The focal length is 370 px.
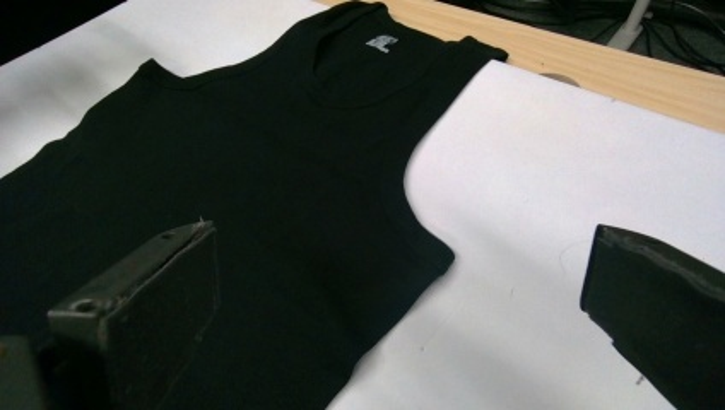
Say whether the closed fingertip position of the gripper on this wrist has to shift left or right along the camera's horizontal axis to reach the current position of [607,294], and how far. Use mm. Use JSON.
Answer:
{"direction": "right", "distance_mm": 47}

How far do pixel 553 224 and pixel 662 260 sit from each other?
171 millimetres

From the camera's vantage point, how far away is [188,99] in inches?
14.05

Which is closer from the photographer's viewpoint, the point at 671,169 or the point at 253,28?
the point at 671,169

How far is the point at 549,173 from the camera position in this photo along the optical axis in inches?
10.03

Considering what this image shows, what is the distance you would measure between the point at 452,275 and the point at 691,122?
0.237 meters

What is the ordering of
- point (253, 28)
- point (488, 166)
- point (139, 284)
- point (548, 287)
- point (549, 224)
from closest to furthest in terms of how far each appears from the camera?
1. point (139, 284)
2. point (548, 287)
3. point (549, 224)
4. point (488, 166)
5. point (253, 28)

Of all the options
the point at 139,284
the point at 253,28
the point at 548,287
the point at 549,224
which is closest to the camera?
the point at 139,284

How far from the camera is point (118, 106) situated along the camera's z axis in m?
0.365

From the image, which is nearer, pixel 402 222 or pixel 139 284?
pixel 139 284

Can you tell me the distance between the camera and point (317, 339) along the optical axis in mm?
210

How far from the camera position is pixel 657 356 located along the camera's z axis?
0.074 m

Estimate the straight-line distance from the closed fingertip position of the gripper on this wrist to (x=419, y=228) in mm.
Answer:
132

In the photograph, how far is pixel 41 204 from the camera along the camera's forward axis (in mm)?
307

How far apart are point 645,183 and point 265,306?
25.3cm

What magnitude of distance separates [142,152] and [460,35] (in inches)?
13.24

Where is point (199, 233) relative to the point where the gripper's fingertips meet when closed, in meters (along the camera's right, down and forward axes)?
(-0.045, 0.000, -0.030)

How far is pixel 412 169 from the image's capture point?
27.4 cm

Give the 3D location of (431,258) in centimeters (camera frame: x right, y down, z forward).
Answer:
(4.3, 3.3, 22.8)

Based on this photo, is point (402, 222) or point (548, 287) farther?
point (402, 222)

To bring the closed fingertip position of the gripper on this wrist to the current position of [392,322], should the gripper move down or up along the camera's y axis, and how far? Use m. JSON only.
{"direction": "down", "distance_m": 0.060}

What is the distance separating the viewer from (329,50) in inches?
14.64

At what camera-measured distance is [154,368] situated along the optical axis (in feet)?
0.211

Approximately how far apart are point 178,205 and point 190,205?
1.0cm

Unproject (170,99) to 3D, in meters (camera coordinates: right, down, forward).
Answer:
(-0.188, -0.103, 0.362)

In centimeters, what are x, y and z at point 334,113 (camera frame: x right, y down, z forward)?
(-2.4, -7.8, 31.7)

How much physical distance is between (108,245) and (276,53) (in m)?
0.235
